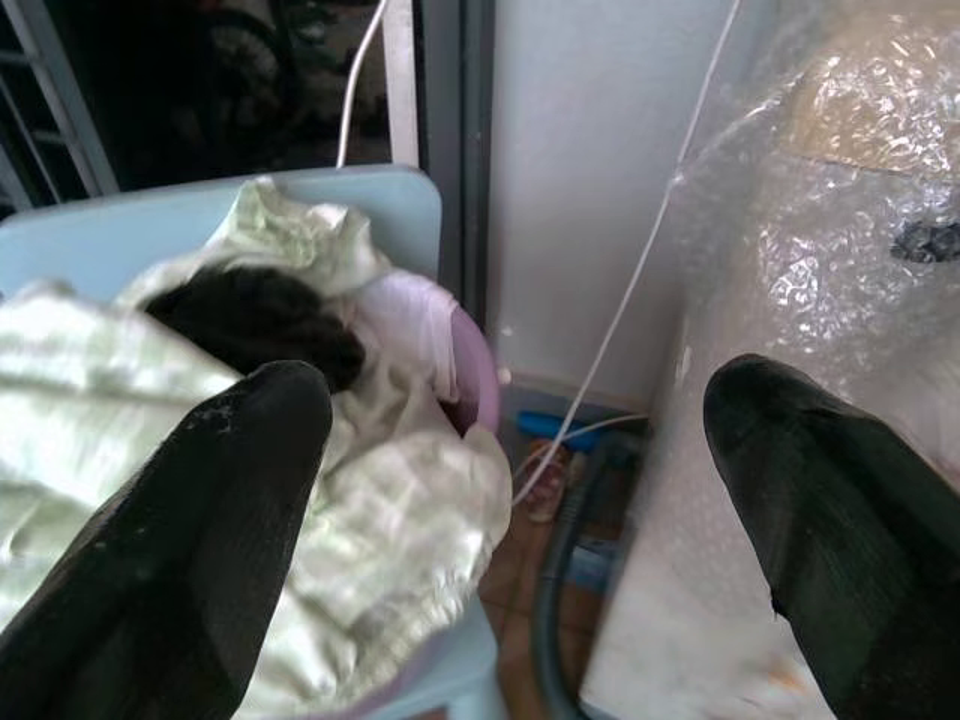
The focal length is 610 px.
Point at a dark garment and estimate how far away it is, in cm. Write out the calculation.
Pixel: (251, 315)
Edges: (192, 279), (354, 378)
Size in the image = √((354 - 192)² + (378 - 279)²) = 190 px
Real size ≈ 13.2 cm
Distance = focal length · real size / size in the image = 610 · 13.2 / 190 = 42.4 cm
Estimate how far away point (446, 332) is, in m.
0.47
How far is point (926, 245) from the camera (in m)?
0.26
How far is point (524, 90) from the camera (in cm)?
84.8
